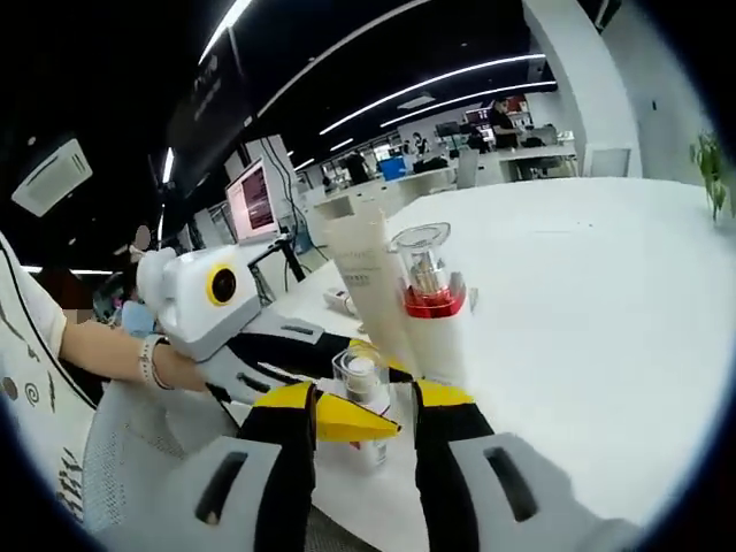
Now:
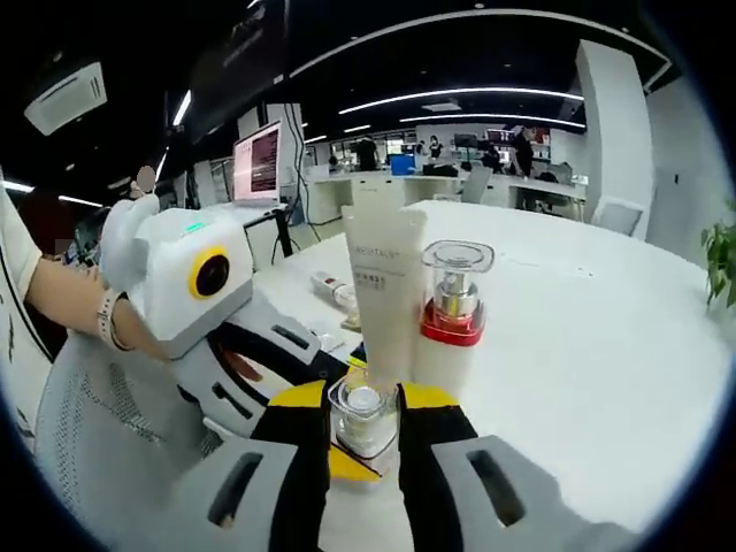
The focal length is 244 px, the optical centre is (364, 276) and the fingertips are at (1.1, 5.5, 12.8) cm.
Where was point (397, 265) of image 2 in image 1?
[372, 260]
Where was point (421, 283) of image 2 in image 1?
[397, 271]
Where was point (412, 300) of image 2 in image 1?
[393, 288]
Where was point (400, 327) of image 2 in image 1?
[390, 313]
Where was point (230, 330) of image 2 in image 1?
[246, 337]
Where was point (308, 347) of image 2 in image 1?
[313, 333]
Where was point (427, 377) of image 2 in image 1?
[427, 353]
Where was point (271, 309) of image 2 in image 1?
[280, 317]
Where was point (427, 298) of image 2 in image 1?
[406, 283]
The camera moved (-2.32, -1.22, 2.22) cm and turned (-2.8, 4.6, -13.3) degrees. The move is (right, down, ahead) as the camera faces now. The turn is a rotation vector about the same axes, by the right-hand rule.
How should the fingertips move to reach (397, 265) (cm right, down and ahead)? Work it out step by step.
Same point in image 1: (372, 260)
Lens distortion: small
With the camera's turn undone = (372, 260) rotated by (2.8, -4.6, 13.3) degrees = (357, 248)
Disparity in x = 357 - 397 = -40 px
Pixels from centre = 357 - 364 = -7 px
Depth = (focal length · move right - pixels from centre · move ahead) / disparity = (244 · (-2.32) - (-7) · 2.22) / (-40) = (-566.08 - (-15.54)) / (-40) = -550.54 / (-40) = 13.8 cm
Right of the camera = (x - centre x) · depth / focal length = (397 - 364) · 13.8 / 244 = 1.9 cm
Down from the camera = (y - centre y) · depth / focal length = (265 - 276) · 13.8 / 244 = -0.6 cm
From the fingertips = (right, down, depth) - fingertips = (1.9, -0.6, 13.8) - (1.1, 5.5, 12.8) = (0.8, -6.1, 1.0) cm
If I closed now, would that point be between the fingertips? no
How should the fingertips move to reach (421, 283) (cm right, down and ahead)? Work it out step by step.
Same point in image 1: (397, 271)
Lens distortion: small
With the camera's turn undone = (397, 271) rotated by (2.8, -4.6, 13.3) degrees = (379, 265)
Disparity in x = 379 - 421 = -42 px
Pixels from centre = 379 - 364 = 15 px
Depth = (focal length · move right - pixels from centre · move ahead) / disparity = (244 · (-2.32) - 15 · 2.22) / (-42) = (-566.08 - 33.3) / (-42) = -599.38 / (-42) = 14.3 cm
Right of the camera = (x - centre x) · depth / focal length = (421 - 364) · 14.3 / 244 = 3.3 cm
Down from the camera = (y - centre y) · depth / focal length = (283 - 276) · 14.3 / 244 = 0.4 cm
From the fingertips = (right, down, depth) - fingertips = (3.3, 0.4, 14.3) - (1.1, 5.5, 12.8) = (2.2, -5.1, 1.5) cm
If I closed now, would that point be between the fingertips? no
